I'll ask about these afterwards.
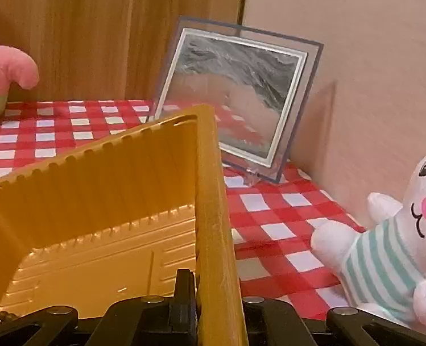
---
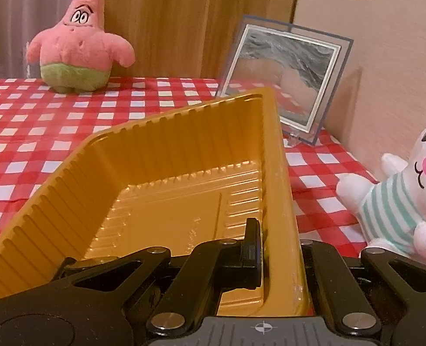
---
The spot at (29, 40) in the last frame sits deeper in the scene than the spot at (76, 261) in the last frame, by 1107mm.
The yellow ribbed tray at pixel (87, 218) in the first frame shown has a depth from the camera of 294mm.
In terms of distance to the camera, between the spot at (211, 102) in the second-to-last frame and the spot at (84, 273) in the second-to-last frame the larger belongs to the spot at (211, 102) in the second-to-last frame.
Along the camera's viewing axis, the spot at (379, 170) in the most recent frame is 422mm out.
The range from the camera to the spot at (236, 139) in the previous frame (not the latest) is 521mm.
